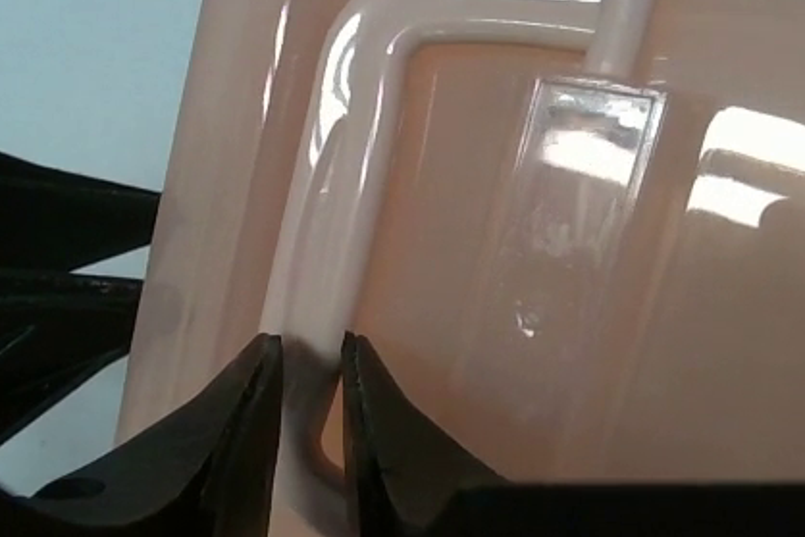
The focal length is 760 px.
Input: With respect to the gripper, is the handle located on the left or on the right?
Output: right
